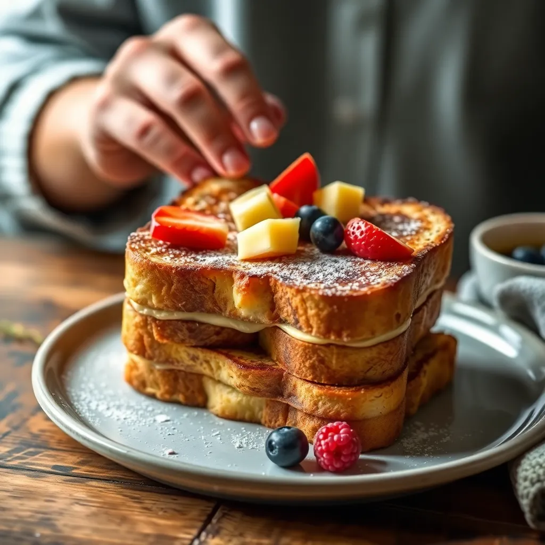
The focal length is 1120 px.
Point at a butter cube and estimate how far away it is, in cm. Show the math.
Position in the image: (269, 239)
Edges: (238, 248), (298, 230)
Apparent size = √((298 - 238)² + (248 - 230)²) = 63 px
Physical size ≈ 2.3 cm
Depth = focal length · physical size / apparent size = 1120 · 2.3 / 63 = 40.9 cm
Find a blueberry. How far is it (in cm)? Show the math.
Position in the image: (287, 446)
Edges: (265, 448), (308, 445)
Apparent size = √((308 - 265)² + (448 - 445)²) = 43 px
Physical size ≈ 1.4 cm
Depth = focal length · physical size / apparent size = 1120 · 1.4 / 43 = 36.5 cm
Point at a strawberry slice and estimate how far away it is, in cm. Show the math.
Position in the image: (188, 228)
Edges: (151, 220), (226, 236)
Apparent size = √((226 - 151)² + (236 - 220)²) = 77 px
Physical size ≈ 2.9 cm
Depth = focal length · physical size / apparent size = 1120 · 2.9 / 77 = 42.2 cm
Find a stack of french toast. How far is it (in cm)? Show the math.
Position in the image: (291, 323)
Edges: (125, 318), (455, 342)
Apparent size = √((455 - 125)² + (342 - 318)²) = 331 px
Physical size ≈ 11.9 cm
Depth = focal length · physical size / apparent size = 1120 · 11.9 / 331 = 40.3 cm
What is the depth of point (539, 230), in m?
0.53
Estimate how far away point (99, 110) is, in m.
0.53
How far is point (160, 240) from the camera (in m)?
0.43
